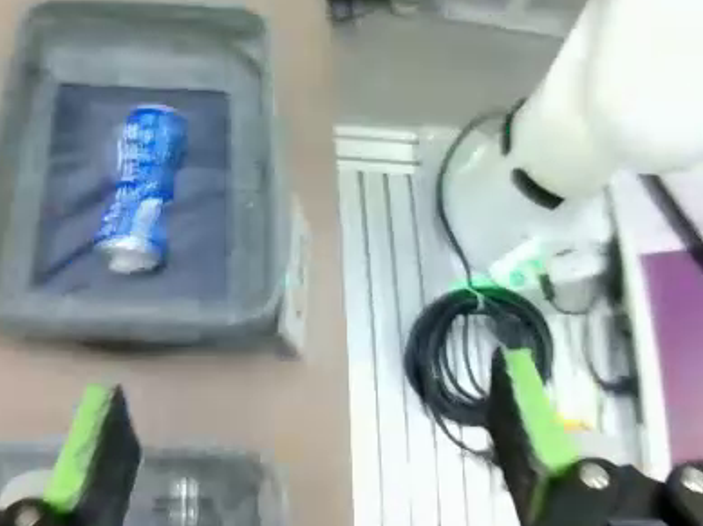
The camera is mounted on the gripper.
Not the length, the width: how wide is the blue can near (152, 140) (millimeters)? approximately 44 millimeters
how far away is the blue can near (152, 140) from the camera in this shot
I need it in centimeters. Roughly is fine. approximately 52 centimeters
